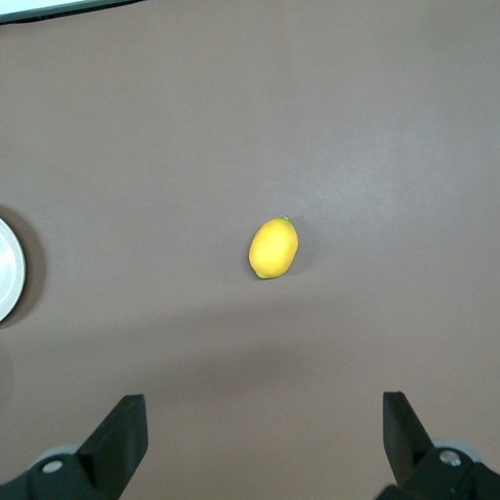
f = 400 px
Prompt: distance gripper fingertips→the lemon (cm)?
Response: Approximately 38.2 cm.

